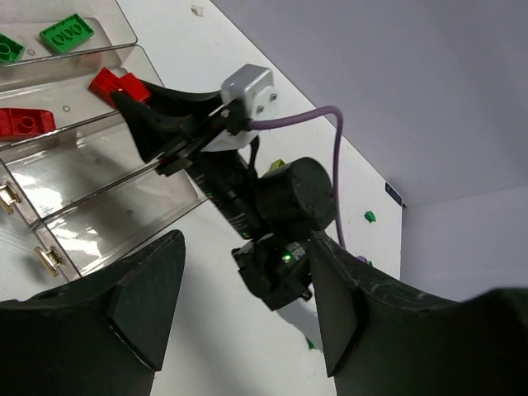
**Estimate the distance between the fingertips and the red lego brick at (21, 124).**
Approximately 35.6 centimetres.

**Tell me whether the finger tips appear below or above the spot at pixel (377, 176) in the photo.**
Below.

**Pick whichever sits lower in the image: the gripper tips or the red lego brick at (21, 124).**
The gripper tips.

